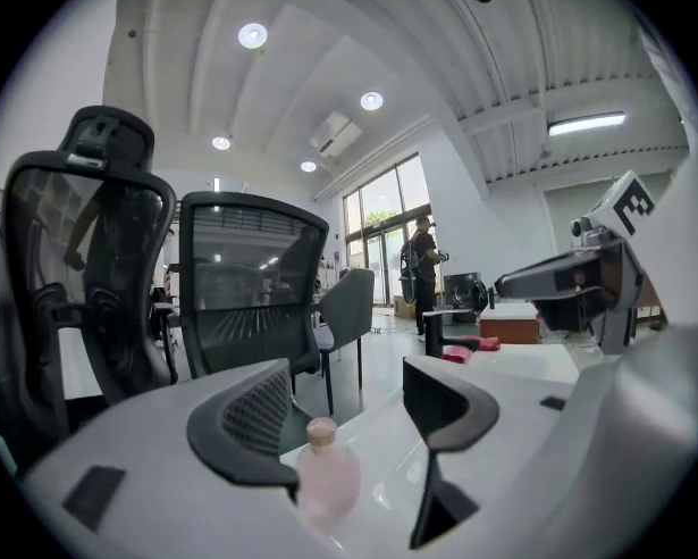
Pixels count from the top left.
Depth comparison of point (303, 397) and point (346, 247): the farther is point (346, 247).
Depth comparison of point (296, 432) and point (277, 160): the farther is point (277, 160).
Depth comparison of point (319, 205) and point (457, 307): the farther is point (319, 205).
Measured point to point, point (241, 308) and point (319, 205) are 24 ft apart.
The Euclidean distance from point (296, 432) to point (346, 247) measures 20 ft.
